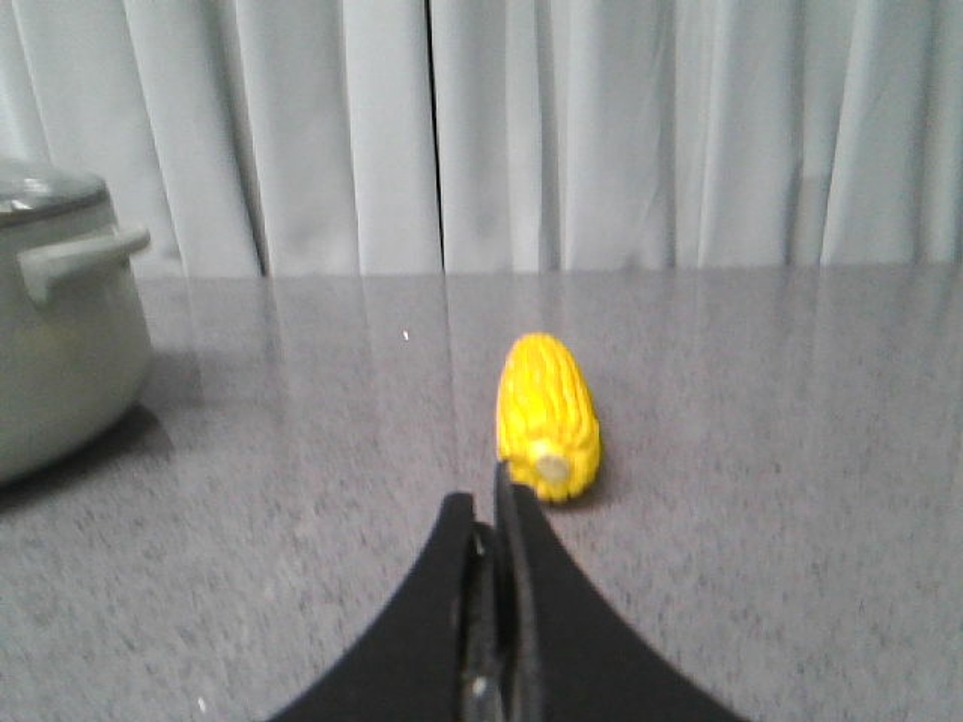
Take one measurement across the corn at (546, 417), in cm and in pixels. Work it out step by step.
True span ≈ 4.8 cm
Endpoints: (497, 417), (595, 417)
Span in pixels = 595 - 497 = 98 px
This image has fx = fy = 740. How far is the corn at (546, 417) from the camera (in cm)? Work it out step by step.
Depth = focal length * true span / span in pixels = 740 * 4.8 / 98 = 36.2 cm
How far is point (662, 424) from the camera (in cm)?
43.6
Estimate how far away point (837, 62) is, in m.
0.69
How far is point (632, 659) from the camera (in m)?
0.07
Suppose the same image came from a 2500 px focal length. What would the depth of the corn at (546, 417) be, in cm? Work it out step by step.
Depth = focal length * true span / span in pixels = 2500 * 4.8 / 98 = 122.4 cm
